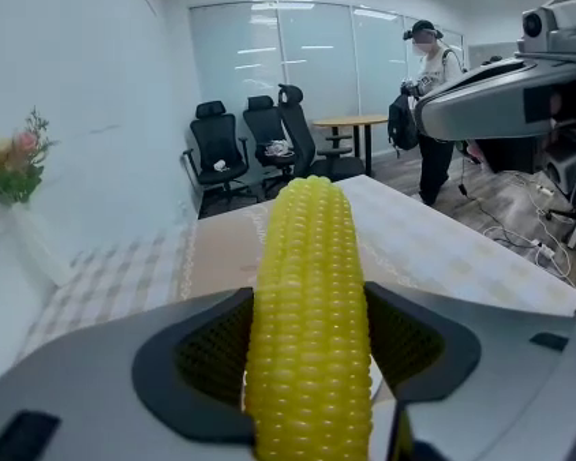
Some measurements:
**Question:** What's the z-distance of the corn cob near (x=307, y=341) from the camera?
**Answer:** roughly 0.07 metres

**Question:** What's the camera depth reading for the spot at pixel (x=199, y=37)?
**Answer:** roughly 1.55 metres

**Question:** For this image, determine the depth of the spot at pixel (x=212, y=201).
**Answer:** roughly 2.29 metres

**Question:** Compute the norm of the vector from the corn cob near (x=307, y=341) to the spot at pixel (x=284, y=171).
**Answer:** roughly 2.35 metres

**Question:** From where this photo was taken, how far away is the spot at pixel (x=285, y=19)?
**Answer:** roughly 1.66 metres

